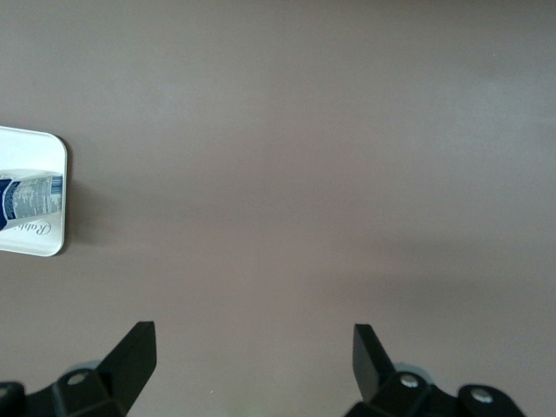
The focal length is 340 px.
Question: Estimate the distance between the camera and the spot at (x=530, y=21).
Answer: 52.7 cm

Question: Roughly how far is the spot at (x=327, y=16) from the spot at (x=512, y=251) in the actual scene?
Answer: 51.1 cm

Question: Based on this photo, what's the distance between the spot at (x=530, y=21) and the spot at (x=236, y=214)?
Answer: 56.5 cm

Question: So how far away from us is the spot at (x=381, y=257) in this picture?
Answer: 59.7 cm

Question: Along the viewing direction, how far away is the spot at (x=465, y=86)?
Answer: 54.5 cm

